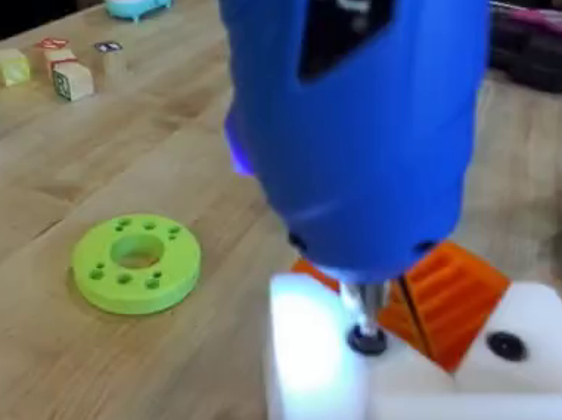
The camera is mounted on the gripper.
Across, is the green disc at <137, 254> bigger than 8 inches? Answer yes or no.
No

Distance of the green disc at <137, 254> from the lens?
39.9 centimetres or so.

